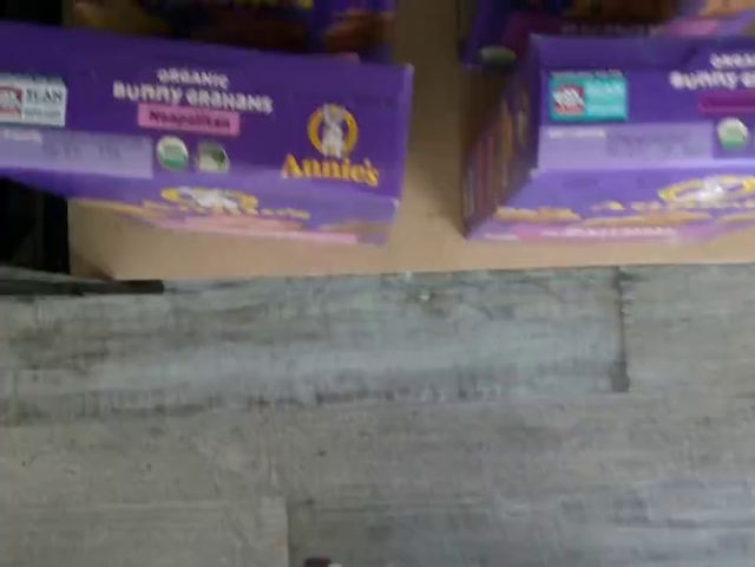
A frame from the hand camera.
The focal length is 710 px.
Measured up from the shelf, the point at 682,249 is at 0.0 cm.
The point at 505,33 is 5.9 cm above the shelf.
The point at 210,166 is 20.1 cm above the shelf.
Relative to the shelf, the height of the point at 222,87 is 20.0 cm.
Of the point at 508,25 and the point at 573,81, the point at 573,81 is higher.
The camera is 43.2 cm above the shelf.
